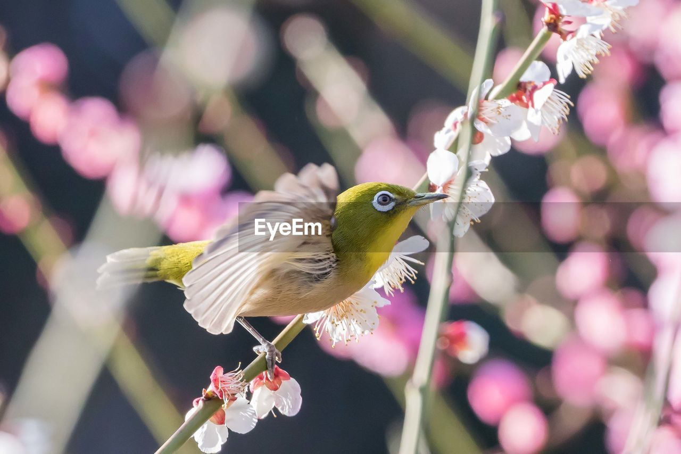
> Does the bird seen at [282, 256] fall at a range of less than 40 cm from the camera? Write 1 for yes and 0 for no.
1
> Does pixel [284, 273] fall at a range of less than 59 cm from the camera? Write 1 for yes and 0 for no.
1
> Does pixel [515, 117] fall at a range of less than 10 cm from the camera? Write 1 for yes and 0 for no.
0
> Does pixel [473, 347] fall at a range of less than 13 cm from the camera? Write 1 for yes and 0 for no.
0
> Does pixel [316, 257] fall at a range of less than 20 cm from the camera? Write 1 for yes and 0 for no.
0
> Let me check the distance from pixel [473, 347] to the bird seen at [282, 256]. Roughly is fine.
My estimate is 0.08 m.
